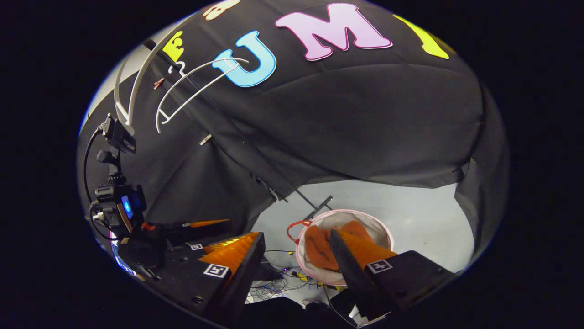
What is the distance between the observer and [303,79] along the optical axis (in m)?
0.51

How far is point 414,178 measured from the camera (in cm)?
80.1

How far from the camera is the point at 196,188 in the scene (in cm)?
102.0

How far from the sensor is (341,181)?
4.480ft

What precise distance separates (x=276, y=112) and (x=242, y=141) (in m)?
0.43

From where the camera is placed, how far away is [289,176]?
137.1 cm

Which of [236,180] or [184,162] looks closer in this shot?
[184,162]

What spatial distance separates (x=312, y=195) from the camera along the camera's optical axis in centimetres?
144.6

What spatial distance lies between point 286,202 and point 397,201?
3.553ft

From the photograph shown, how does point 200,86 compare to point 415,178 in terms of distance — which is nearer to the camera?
point 200,86

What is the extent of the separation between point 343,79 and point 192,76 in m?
0.85

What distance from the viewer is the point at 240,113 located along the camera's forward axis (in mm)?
806

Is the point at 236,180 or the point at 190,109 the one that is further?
the point at 236,180

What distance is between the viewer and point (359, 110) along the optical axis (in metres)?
0.56

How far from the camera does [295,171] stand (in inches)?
52.88

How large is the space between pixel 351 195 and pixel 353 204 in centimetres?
9.9

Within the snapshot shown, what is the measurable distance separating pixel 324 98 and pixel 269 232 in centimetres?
136.1

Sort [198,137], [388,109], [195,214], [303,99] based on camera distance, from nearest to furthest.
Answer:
[388,109] < [303,99] < [198,137] < [195,214]

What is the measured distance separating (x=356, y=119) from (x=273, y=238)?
128.2 cm

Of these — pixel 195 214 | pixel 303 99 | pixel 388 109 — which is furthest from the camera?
pixel 195 214

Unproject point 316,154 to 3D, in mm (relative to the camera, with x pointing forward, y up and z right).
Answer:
(970, 103, 160)

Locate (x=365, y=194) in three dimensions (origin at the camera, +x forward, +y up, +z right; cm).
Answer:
(112.3, -26.0, 61.9)

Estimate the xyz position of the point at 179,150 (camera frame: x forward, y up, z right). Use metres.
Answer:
(0.822, 0.150, -0.830)
